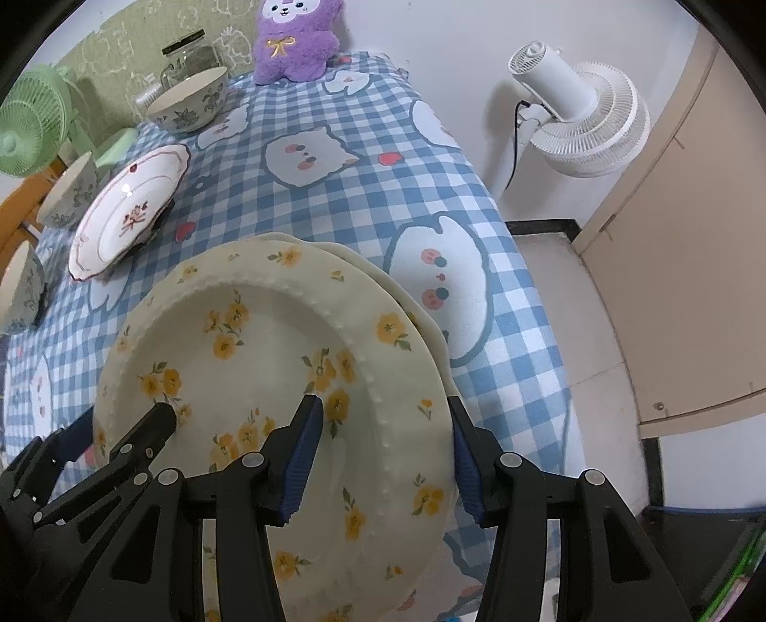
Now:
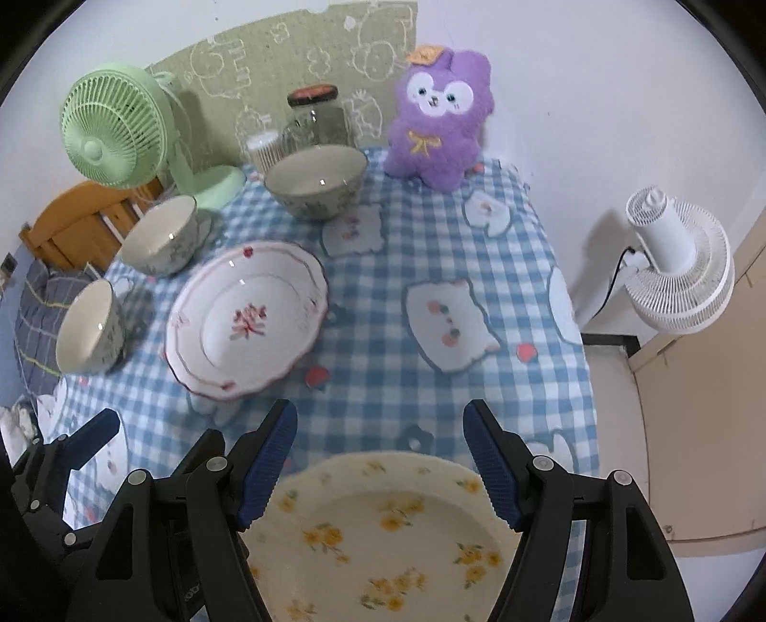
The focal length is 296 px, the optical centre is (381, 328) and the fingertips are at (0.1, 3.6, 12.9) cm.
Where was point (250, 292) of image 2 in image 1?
[136, 197]
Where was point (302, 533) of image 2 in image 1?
[138, 379]
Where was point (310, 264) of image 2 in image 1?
[178, 150]
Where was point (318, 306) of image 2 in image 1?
[180, 170]
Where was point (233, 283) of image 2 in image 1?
[123, 198]
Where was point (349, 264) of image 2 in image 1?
[217, 146]
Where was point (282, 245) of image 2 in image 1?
[158, 150]
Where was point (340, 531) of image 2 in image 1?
[177, 372]
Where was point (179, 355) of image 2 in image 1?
[78, 263]
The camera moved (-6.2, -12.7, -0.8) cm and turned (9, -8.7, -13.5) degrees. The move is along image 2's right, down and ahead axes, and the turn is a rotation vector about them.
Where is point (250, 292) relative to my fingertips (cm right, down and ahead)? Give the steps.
In image 1: (136, 197)
Lens distortion: too large to triangulate
Depth ~ 29.2 cm
Right of the camera ~ -14.0 cm
Down from the camera ~ -3.9 cm
Offset = (right, down, depth) - fingertips = (-14.0, -3.9, 29.2) - (0.1, 3.6, 12.9) = (-14.1, -7.5, 16.3) cm
Would closing now pinch that exact spot? no
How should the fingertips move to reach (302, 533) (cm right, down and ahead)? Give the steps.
In image 1: (138, 379)
Lens distortion: too large to triangulate
Depth ~ 16.1 cm
Right of the camera ~ -5.4 cm
Down from the camera ~ 14.0 cm
Offset = (right, down, depth) - fingertips = (-5.4, 14.0, 16.1) - (0.1, 3.6, 12.9) = (-5.5, 10.4, 3.2) cm
Would closing now pinch that exact spot? no
